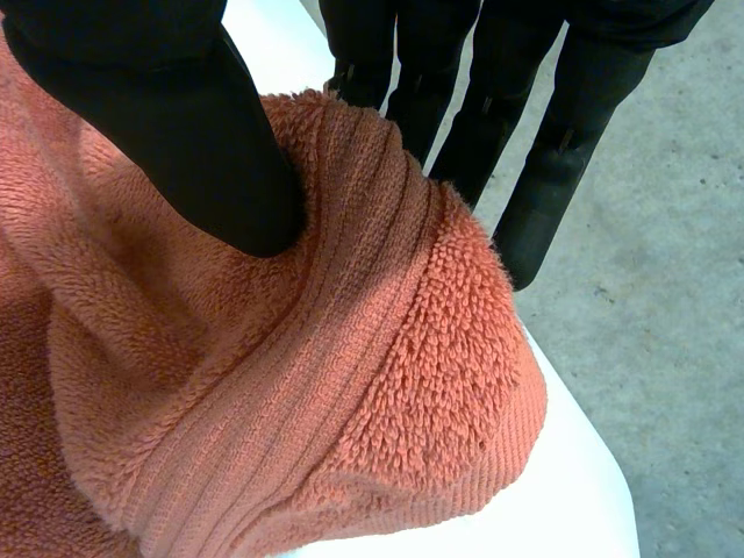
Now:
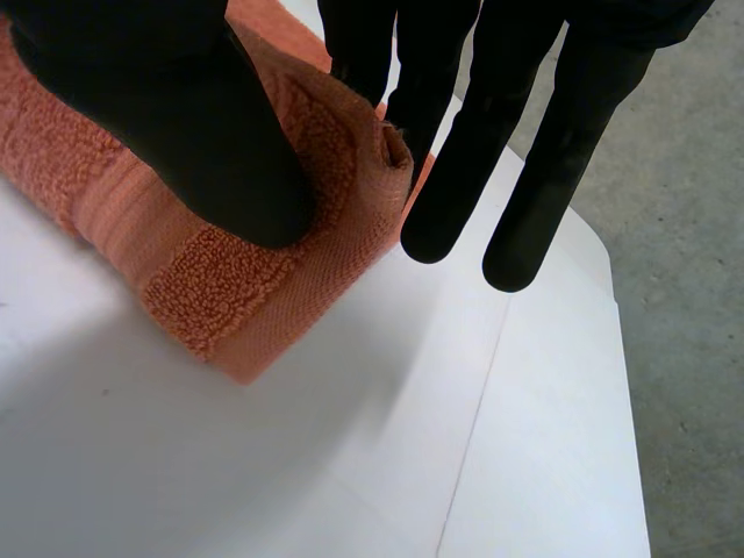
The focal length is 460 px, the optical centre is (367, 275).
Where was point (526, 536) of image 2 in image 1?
out of view
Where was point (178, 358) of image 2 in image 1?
out of view
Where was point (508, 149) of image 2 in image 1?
[550, 369]
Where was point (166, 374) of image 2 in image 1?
out of view
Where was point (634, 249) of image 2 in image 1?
[654, 492]
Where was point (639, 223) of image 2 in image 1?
[664, 470]
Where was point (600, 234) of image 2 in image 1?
[623, 468]
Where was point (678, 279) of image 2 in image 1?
[696, 535]
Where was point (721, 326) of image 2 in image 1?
out of view
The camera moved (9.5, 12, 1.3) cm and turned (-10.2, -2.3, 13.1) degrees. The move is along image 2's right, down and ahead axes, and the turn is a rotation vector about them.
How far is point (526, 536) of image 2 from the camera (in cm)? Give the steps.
In image 1: out of view, so can't triangulate
Depth by eye ≈ 20.6 cm
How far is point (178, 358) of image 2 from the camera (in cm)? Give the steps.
In image 1: out of view, so can't triangulate
Depth by eye ≈ 15.5 cm
